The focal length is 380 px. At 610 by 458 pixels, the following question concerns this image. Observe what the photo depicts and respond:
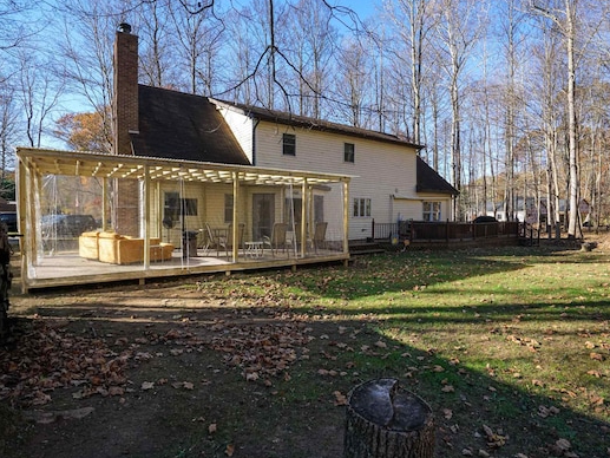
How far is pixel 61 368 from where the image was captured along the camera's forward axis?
443 centimetres

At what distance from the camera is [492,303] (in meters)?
7.42

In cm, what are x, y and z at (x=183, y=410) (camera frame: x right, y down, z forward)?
(-114, 170, 363)

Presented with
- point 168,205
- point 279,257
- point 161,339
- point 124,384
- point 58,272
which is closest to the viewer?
point 124,384

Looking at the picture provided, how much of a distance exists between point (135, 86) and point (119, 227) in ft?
18.9

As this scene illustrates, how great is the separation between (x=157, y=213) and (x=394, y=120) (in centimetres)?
1040

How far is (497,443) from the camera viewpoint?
10.2ft

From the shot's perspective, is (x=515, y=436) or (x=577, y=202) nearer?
(x=515, y=436)

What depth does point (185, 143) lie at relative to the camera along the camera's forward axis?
53.9 feet

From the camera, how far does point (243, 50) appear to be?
24564 millimetres

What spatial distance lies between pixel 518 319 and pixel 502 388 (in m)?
2.81

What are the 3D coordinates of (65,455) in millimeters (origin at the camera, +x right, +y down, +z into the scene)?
(-1778, 1680, 2908)

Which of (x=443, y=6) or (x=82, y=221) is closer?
(x=82, y=221)

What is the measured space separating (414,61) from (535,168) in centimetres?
1794

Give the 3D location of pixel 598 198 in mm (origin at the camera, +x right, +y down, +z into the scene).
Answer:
(28744, -2948, 36032)

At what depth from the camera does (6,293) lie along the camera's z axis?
5649mm

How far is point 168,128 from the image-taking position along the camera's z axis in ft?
54.8

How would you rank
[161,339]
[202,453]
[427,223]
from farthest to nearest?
[427,223], [161,339], [202,453]

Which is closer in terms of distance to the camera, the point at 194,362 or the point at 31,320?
the point at 194,362

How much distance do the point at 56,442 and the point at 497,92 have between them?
3230cm

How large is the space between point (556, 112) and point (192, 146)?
76.9ft

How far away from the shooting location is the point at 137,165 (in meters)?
10.5

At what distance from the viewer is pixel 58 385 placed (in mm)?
4016
